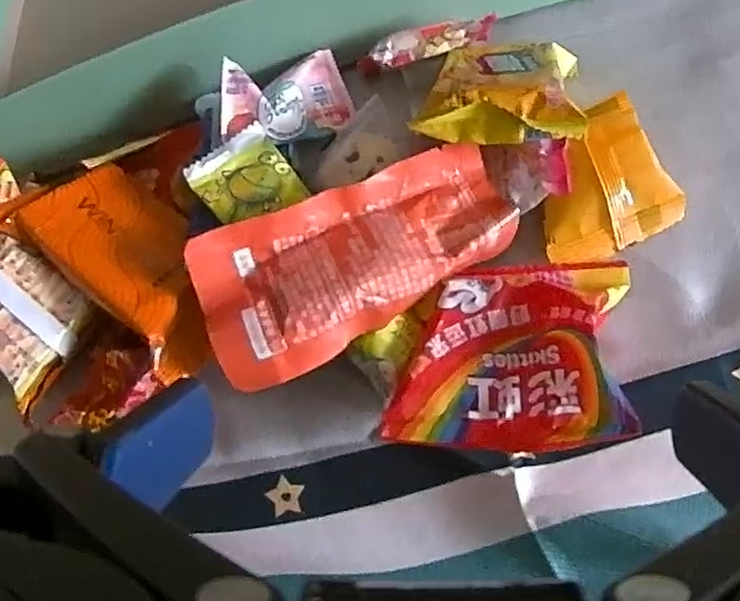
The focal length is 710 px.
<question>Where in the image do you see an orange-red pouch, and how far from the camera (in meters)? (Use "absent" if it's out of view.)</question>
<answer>(345, 269), 0.25 metres</answer>
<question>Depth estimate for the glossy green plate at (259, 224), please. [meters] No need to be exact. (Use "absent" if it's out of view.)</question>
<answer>absent</answer>
